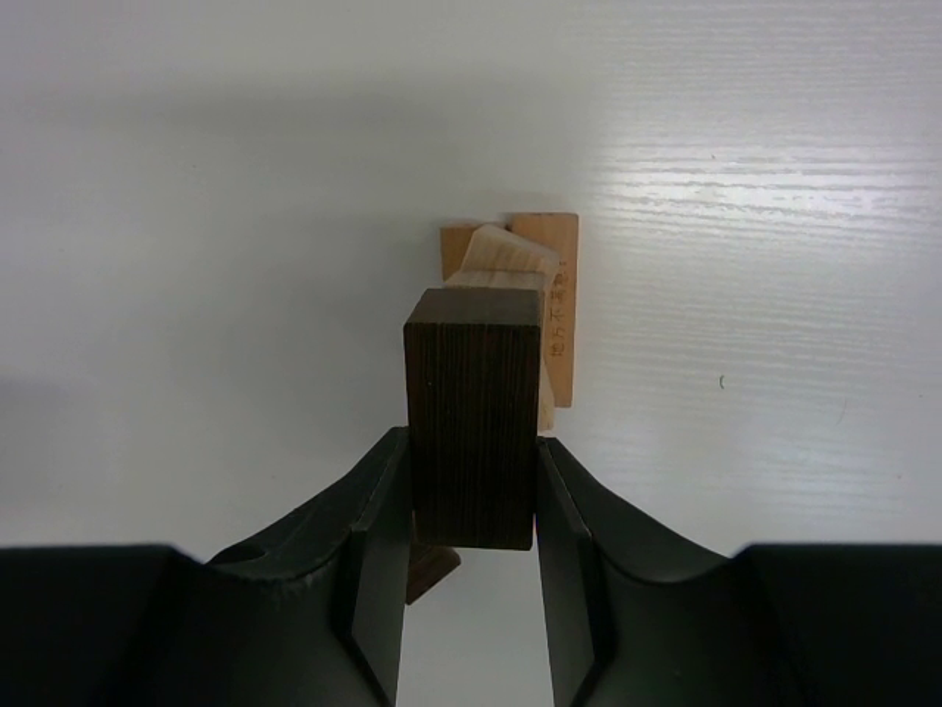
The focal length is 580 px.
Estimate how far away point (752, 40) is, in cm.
19.8
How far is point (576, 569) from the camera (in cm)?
8.0
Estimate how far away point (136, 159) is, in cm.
23.8
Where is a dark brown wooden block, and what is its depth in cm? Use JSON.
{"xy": [473, 339], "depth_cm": 12.6}
